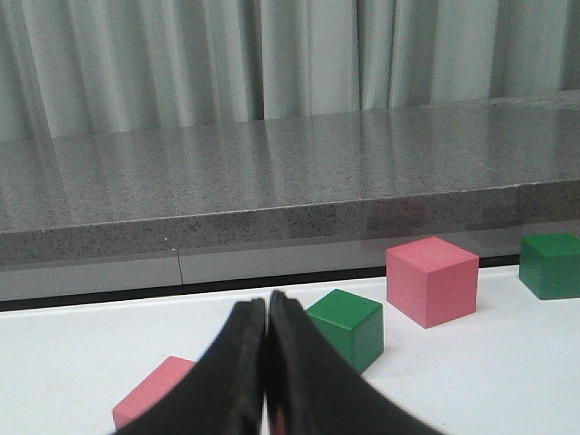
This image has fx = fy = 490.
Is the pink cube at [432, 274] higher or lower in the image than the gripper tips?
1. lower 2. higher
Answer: 2.
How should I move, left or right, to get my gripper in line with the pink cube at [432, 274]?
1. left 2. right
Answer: 2.
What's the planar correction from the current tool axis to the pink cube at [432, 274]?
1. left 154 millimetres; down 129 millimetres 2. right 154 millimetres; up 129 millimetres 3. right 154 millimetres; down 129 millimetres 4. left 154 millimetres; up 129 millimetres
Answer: 3.
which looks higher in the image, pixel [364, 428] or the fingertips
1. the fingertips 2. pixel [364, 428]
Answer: 1.
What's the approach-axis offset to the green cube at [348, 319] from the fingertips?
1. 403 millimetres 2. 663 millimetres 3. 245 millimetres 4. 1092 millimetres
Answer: 3.
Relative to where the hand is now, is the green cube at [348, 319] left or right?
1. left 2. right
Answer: 2.
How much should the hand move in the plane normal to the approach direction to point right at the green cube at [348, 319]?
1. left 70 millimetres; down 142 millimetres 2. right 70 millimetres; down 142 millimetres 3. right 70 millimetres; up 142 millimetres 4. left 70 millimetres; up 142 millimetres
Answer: 2.
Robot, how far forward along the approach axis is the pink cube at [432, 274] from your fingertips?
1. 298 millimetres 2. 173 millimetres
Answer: 1.
